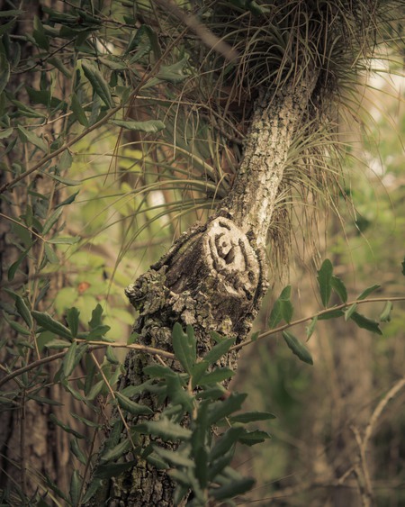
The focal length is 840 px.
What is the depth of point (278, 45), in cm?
99.1
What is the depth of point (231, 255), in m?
0.891
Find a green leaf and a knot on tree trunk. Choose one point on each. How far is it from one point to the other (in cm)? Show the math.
Green leaf: pixel (166, 430), depth ≈ 72.5 cm
Knot on tree trunk: pixel (204, 282), depth ≈ 86.8 cm
Offset in the image plane ≈ 12.7 cm
Depth offset = 86.8 - 72.5 = 14.3 cm
Distance = √(offset in the image plane² + depth offset²) = √(12.7² + 14.3²) = 19.1 cm
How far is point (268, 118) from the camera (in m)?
0.981
